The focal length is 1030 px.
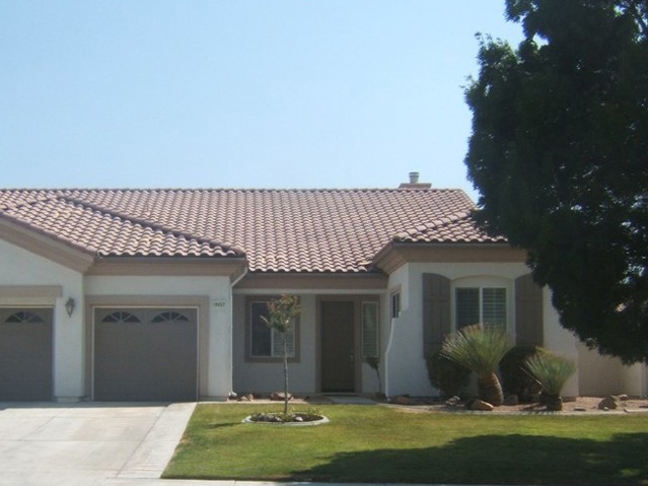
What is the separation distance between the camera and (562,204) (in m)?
14.1

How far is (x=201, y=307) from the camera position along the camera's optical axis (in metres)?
22.2

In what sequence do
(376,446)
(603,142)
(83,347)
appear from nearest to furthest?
1. (603,142)
2. (376,446)
3. (83,347)

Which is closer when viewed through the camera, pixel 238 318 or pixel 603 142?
pixel 603 142

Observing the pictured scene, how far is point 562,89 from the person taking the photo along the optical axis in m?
14.1

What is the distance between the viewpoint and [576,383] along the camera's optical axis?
22398 millimetres

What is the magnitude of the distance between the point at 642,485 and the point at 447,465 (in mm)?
2519

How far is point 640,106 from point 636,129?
0.30 metres

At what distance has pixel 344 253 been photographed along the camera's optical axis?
25550 mm

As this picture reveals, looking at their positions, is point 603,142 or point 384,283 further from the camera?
point 384,283

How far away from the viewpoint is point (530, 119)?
14.1m

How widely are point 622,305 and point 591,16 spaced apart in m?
4.16

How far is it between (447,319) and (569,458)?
7.85 meters

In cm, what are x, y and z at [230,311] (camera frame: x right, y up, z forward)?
(-202, -149, 2228)

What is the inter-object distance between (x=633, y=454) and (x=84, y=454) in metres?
8.14

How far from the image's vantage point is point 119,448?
1582cm

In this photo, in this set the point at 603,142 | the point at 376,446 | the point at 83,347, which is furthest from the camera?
the point at 83,347

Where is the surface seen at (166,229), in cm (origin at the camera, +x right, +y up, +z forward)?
(-362, 30, 2371)

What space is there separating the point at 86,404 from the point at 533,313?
9.70m

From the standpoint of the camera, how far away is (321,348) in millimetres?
24853

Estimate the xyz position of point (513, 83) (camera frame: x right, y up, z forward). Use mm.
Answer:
(2722, 2286, 14959)

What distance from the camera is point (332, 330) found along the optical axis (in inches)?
986
